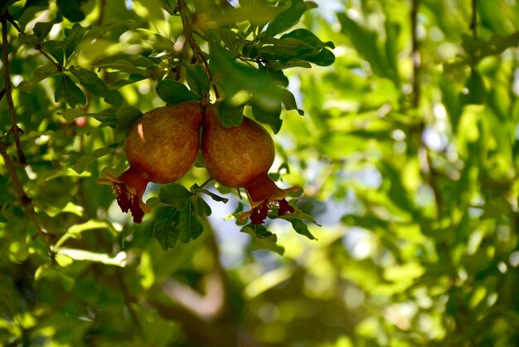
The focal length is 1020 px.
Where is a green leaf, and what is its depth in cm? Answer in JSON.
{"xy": [244, 79], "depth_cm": 61.4}
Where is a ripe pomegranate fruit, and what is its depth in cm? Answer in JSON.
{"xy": [243, 163], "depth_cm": 72.4}
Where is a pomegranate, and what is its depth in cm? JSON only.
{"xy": [157, 153], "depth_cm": 71.7}
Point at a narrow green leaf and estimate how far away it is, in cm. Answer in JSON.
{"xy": [94, 256], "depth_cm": 86.9}
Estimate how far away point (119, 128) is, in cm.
75.3
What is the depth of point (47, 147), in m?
0.93
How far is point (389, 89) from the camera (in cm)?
109.6
